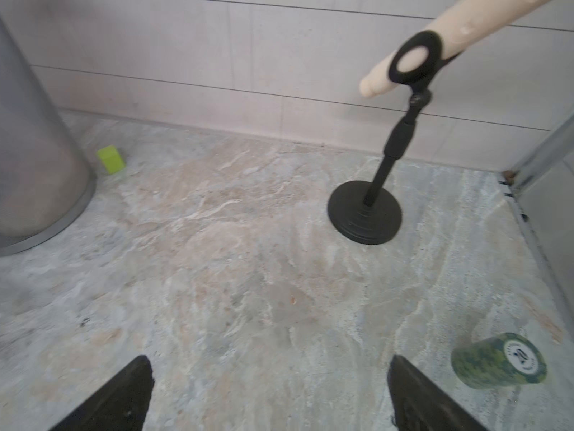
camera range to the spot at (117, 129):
49.3 centimetres
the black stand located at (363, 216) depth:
38.8 centimetres
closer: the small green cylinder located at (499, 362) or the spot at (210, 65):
the small green cylinder located at (499, 362)
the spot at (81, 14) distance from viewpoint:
38.2 centimetres
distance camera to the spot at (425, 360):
28.7 centimetres
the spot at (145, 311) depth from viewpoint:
28.5 centimetres
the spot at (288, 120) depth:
49.3 centimetres
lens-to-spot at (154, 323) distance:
27.8 centimetres
